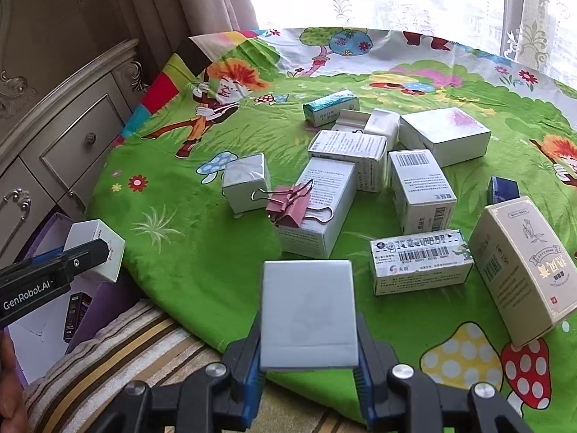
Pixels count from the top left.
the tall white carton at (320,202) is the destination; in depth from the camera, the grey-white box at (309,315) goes farther
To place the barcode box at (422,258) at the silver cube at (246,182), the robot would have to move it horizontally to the left in the image.
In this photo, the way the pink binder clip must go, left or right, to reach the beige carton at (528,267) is right.
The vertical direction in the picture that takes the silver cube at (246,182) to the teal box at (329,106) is up.
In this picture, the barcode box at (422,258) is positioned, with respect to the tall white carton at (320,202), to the right.
